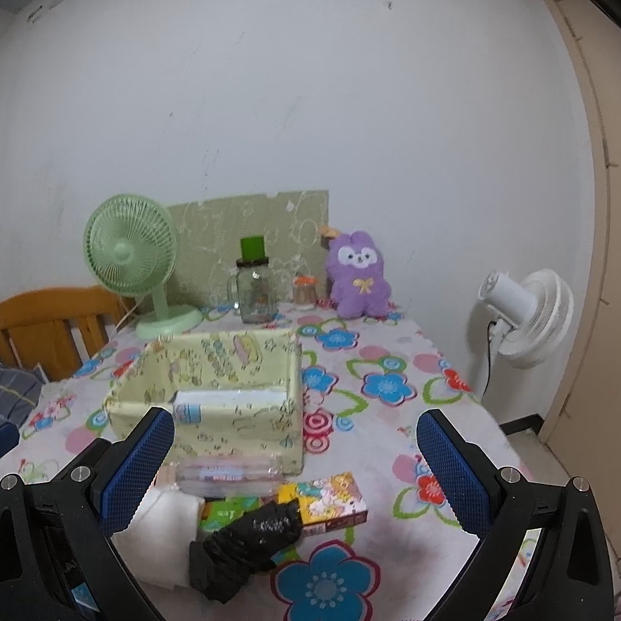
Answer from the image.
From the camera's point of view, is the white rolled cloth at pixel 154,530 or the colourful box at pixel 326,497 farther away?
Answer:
the colourful box
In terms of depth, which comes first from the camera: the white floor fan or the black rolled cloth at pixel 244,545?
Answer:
the black rolled cloth
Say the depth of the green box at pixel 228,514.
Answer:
21 centimetres
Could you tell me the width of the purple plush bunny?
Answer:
12 centimetres
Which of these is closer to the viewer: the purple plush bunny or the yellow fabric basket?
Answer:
the yellow fabric basket
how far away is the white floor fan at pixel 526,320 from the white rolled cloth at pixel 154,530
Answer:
84 centimetres
